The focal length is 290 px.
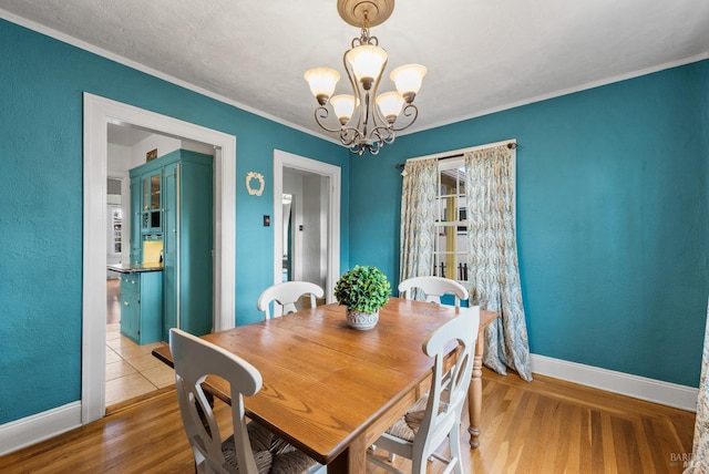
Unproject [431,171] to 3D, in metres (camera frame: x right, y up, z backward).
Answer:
(0.88, 0.76, -3.38)

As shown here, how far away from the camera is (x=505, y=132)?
9.73 ft

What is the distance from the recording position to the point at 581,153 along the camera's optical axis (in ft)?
8.50

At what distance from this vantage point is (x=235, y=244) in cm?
287

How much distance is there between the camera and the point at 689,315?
2.17 m

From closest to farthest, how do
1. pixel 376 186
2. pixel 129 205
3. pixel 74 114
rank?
pixel 74 114, pixel 376 186, pixel 129 205

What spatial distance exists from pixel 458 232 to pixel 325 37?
234 cm

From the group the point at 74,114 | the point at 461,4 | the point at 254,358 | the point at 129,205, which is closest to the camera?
the point at 254,358

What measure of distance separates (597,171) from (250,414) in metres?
3.09

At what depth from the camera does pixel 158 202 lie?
384cm

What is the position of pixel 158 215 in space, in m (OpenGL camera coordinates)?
(-2.52, 0.28, -3.80)

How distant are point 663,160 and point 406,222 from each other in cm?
221

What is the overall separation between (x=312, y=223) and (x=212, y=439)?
4.93 m

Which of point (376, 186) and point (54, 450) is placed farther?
point (376, 186)

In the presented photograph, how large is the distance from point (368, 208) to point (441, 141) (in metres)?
1.25

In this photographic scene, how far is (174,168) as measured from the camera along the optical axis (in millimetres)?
3451

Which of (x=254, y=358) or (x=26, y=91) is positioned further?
(x=26, y=91)

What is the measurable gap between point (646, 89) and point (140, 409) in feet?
15.1

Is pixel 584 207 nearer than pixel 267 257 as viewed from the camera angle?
Yes

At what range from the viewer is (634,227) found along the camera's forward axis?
2361 millimetres

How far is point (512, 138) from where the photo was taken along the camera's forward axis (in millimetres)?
2924

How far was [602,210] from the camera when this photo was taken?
249 centimetres

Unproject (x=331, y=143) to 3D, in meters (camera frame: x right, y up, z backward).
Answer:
(-0.30, 1.25, -3.94)
